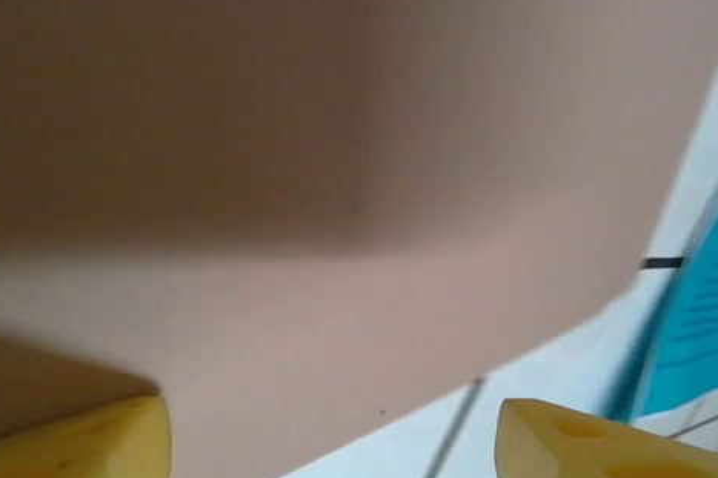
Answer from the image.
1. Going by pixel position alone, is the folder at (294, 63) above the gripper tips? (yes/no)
yes
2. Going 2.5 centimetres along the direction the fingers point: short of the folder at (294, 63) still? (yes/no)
no
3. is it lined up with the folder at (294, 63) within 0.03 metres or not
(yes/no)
no
